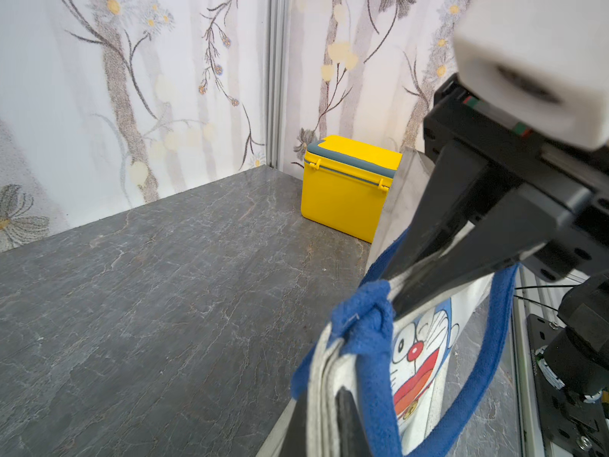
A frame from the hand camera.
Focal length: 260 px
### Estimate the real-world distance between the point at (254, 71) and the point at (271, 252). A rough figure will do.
462mm

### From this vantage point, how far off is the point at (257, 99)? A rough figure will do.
700mm

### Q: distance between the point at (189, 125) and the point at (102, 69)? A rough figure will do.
166mm

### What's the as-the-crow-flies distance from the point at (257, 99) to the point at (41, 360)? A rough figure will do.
630mm

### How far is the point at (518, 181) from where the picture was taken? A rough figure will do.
92mm

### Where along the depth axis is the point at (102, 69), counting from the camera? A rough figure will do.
435mm

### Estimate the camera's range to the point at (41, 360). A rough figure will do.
293mm

